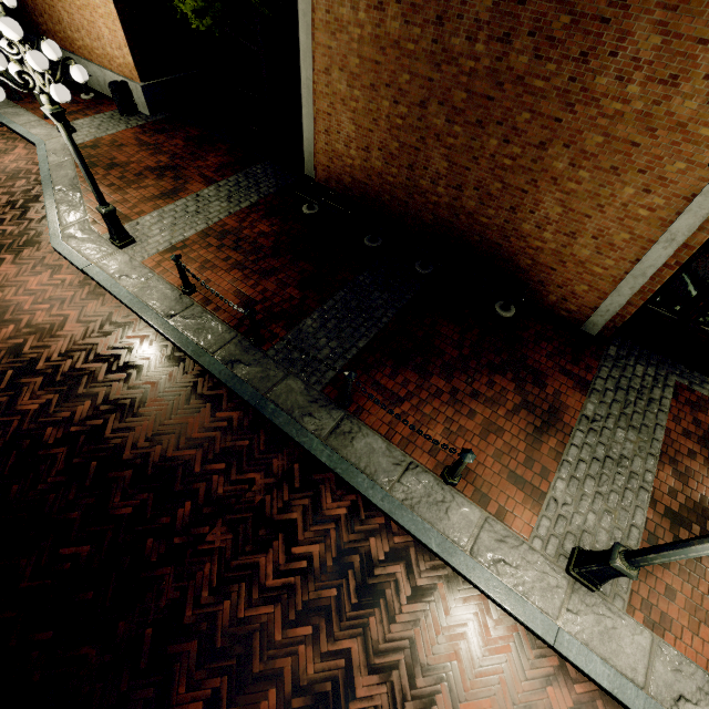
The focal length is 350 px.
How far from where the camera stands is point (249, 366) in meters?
6.20

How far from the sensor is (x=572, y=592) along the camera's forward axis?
14.8 ft

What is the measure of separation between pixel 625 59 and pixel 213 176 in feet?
30.2

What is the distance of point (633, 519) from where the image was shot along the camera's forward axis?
5109 mm

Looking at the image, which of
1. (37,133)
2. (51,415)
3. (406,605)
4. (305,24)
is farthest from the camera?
(37,133)

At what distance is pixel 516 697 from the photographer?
3.99 metres

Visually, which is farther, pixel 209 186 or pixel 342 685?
pixel 209 186

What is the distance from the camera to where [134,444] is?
538cm

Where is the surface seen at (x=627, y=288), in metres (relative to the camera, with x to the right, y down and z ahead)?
(4.90, -1.18, 6.37)

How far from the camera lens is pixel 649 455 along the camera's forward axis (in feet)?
18.8

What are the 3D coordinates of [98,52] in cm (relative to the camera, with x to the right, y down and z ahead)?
(-840, -989, 1161)

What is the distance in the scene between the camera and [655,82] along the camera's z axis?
4695mm

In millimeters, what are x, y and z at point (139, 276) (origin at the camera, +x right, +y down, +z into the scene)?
(-4449, -1613, 7320)

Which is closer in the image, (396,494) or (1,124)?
(396,494)

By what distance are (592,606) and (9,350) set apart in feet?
31.9

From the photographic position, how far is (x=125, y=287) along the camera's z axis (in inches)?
280

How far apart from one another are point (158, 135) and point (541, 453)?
534 inches

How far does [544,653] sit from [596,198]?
6.60 meters

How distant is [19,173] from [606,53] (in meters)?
13.3

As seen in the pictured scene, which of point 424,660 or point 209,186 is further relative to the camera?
point 209,186

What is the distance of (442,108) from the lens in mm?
6445

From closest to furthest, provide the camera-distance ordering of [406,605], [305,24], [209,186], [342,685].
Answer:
[342,685] < [406,605] < [305,24] < [209,186]

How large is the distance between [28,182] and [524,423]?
43.2ft
